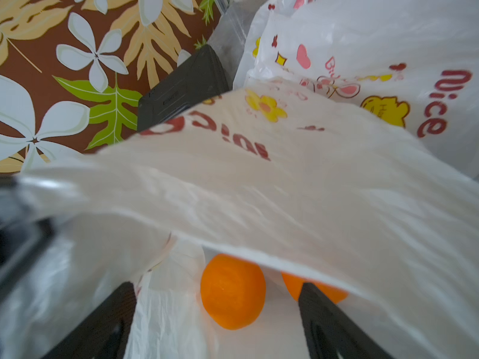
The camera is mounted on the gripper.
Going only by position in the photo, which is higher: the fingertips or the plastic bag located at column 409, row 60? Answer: the plastic bag located at column 409, row 60
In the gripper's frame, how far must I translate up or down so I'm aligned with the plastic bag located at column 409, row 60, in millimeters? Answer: up: 98
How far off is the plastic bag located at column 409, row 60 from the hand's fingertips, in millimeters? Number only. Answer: 295
